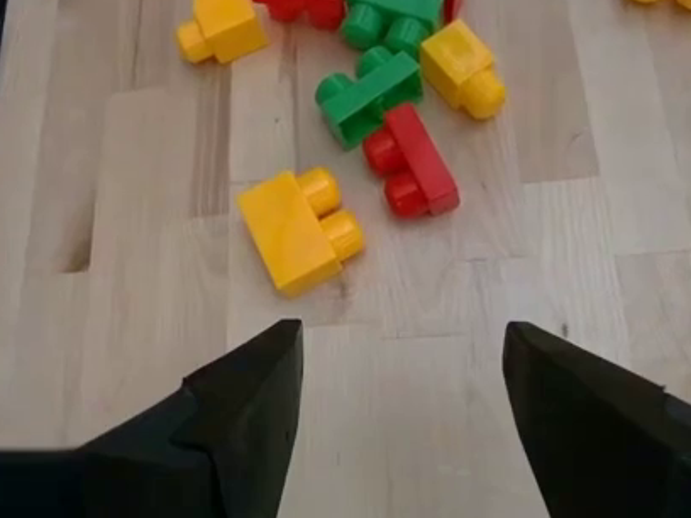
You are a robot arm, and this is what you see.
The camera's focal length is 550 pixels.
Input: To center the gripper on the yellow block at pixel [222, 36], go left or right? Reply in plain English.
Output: Left.
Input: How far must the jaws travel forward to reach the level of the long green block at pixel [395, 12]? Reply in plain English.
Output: That'd be 28.3 cm.
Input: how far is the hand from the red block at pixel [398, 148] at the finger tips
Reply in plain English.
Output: approx 23.0 cm
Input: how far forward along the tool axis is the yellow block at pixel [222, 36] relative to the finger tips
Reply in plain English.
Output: That'd be 29.3 cm.
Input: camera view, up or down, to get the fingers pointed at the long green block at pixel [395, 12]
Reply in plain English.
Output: In the picture, up.
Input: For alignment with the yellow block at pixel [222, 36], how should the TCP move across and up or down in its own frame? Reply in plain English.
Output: Shift 10.2 cm left and 5.9 cm up.
